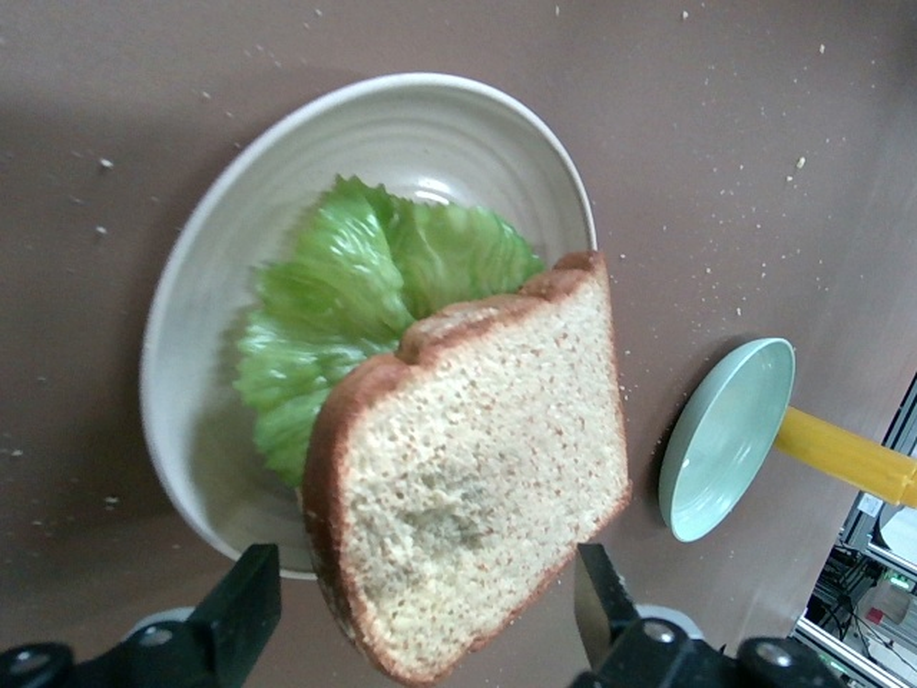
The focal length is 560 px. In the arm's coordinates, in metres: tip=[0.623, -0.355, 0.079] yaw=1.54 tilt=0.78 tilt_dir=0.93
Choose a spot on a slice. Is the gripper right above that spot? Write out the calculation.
Slice: at (469, 452)
Going straight down, the gripper lands at: (423, 554)
Error right in the picture ≈ 0.024 m
Error up in the picture ≈ 0.023 m
Picture right, in the arm's axes = (cos(yaw), sin(yaw)) = (cos(1.54), sin(1.54)) = (0.031, 1.000)
Picture up, in the arm's axes = (-sin(yaw), cos(yaw)) = (-1.000, 0.031)
Move = error right · picture right + error up · picture up = 0.024 · (0.031, 1.000) + 0.023 · (-1.000, 0.031) = (-0.022, 0.025) m
New position = tip + move = (0.623, -0.355) + (-0.022, 0.025) = (0.601, -0.330) m
Length of the move = √((-0.022)² + 0.025²) = 0.033 m
Lined up (within 0.02 m)? 0.033 ≥ 0.02, so no
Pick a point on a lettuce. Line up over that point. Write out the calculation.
Lettuce: at (380, 258)
Going straight down, the gripper lands at: (423, 554)
Error right in the picture ≈ 0.030 m, after correcting for the viewing angle (in raw pixels, the point is left of the landing spot)
Error up in the picture ≈ 0.071 m
Picture right, in the arm's axes = (cos(yaw), sin(yaw)) = (cos(1.54), sin(1.54)) = (0.031, 1.000)
Picture up, in the arm's axes = (-sin(yaw), cos(yaw)) = (-1.000, 0.031)
Move = error right · picture right + error up · picture up = 0.030 · (0.031, 1.000) + 0.071 · (-1.000, 0.031) = (-0.070, 0.032) m
New position = tip + move = (0.623, -0.355) + (-0.070, 0.032) = (0.553, -0.323) m
Length of the move = √((-0.070)² + 0.032²) = 0.077 m
Lined up before moving (within 0.02 m)? 0.077 ≥ 0.02, so no
